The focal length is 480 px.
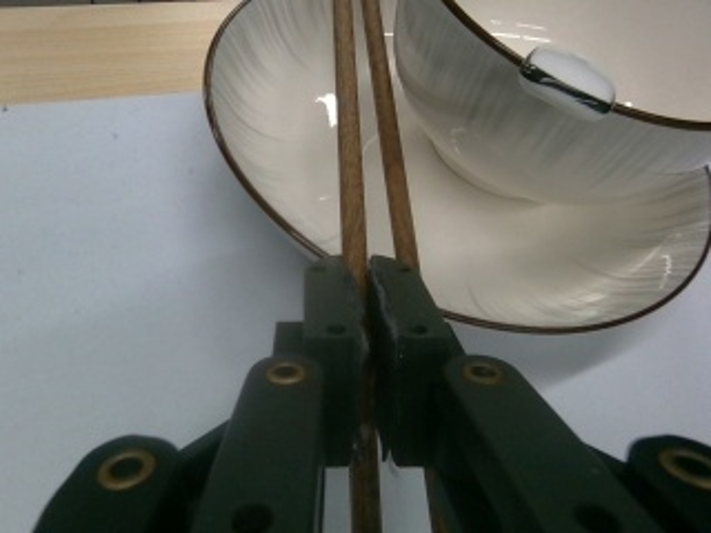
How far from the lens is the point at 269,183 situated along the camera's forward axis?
0.512 feet

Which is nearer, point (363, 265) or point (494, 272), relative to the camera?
point (363, 265)

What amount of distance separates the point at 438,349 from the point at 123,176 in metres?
0.131

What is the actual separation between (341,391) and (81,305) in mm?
95

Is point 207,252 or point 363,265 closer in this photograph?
point 363,265

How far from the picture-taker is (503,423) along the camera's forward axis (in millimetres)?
63

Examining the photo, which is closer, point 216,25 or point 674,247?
point 674,247

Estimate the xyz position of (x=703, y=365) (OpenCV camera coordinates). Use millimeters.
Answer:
(119, 34, 176)

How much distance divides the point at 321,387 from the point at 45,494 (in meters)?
0.087

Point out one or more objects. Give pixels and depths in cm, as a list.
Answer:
- white bowl [552,134]: 12.7 cm
- white plate [527,267]: 17.1 cm
- spoon [569,78]: 9.1 cm

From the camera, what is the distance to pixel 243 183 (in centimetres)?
13.0

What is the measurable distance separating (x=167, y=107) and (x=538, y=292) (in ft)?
0.494

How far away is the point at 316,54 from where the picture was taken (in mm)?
198

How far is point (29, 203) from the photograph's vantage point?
0.145 metres

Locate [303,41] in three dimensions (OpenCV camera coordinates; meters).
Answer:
(-0.022, -0.092, 0.195)

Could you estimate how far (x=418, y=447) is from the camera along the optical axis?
81mm

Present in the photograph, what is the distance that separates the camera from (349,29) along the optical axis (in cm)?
16.3

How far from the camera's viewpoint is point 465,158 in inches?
5.97
